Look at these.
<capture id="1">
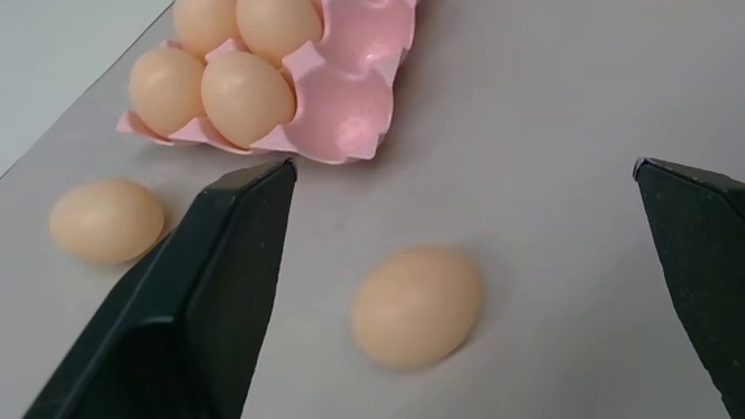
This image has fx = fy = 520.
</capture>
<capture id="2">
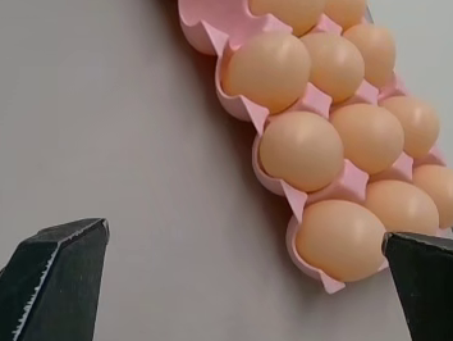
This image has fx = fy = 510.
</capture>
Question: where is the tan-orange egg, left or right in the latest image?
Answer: Right.

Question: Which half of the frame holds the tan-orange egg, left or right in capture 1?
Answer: Left.

